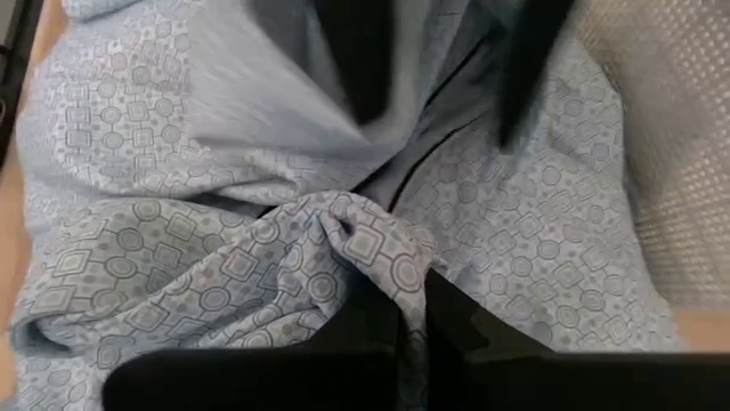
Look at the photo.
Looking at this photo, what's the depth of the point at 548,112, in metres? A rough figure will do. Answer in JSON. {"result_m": 0.16}
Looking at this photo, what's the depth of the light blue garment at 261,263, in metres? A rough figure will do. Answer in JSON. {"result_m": 0.10}
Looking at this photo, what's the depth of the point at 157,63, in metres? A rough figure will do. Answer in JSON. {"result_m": 0.15}
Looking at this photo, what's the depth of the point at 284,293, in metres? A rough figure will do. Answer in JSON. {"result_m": 0.10}
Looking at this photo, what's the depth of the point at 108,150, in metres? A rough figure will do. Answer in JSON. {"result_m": 0.14}
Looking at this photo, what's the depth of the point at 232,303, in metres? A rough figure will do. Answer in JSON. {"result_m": 0.10}
